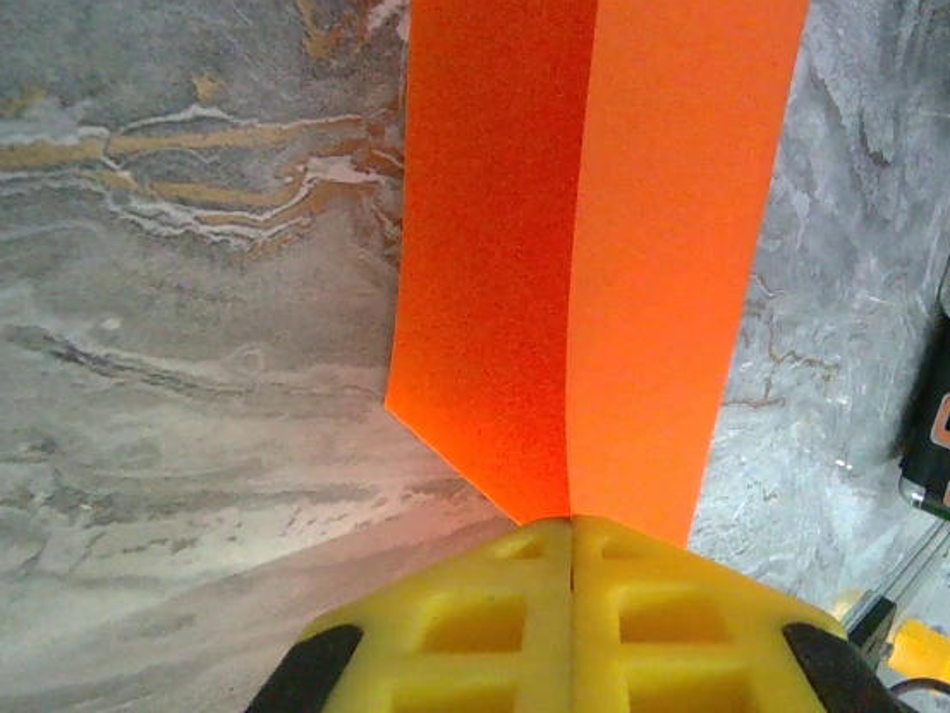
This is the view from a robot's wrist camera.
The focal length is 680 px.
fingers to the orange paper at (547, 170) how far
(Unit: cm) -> 5.2 centimetres
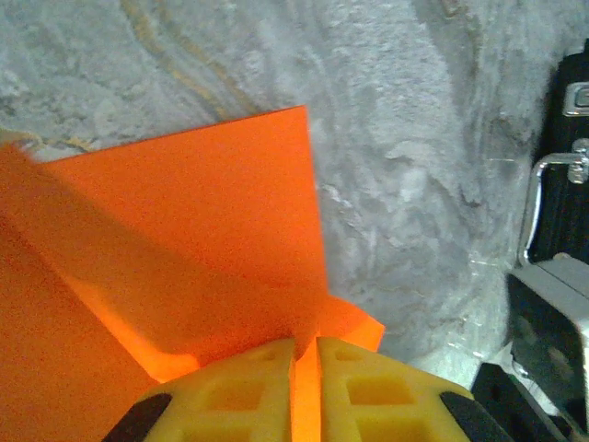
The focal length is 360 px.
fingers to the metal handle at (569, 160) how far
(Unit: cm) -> 30.8 centimetres
